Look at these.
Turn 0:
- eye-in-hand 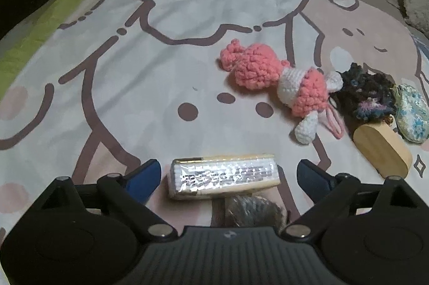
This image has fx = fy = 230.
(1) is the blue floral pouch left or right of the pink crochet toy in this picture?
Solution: right
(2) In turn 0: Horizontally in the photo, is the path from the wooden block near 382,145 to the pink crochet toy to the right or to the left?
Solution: left
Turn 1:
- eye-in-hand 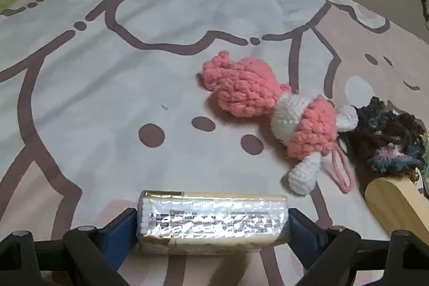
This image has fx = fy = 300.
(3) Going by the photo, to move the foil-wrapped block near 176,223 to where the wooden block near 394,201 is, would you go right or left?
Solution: right
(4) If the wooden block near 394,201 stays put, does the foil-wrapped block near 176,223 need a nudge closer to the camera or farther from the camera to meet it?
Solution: farther
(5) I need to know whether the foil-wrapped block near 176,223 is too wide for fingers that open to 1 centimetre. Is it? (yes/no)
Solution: yes
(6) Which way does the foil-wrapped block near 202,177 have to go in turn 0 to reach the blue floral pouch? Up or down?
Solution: up
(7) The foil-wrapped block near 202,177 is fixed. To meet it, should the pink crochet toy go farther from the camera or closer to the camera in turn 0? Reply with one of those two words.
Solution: closer
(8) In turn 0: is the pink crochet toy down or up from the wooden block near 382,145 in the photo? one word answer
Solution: up
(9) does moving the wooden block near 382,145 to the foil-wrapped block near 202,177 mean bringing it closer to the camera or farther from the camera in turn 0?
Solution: closer
